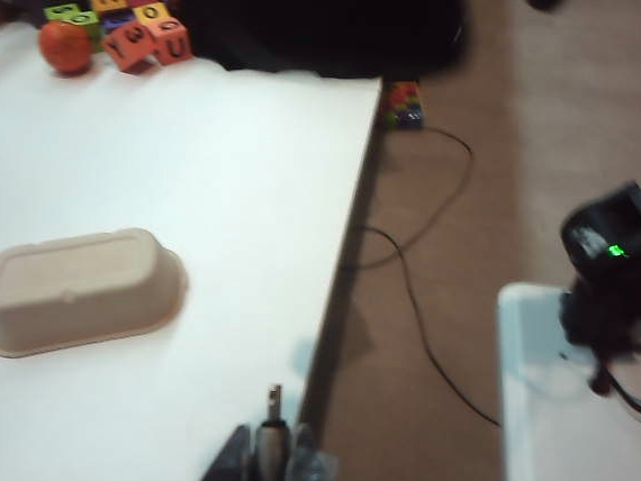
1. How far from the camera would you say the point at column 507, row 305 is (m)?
About 0.521 m.
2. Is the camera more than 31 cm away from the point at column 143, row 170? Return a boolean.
True
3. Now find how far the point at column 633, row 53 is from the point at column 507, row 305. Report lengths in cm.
That's roughly 262.4 cm.
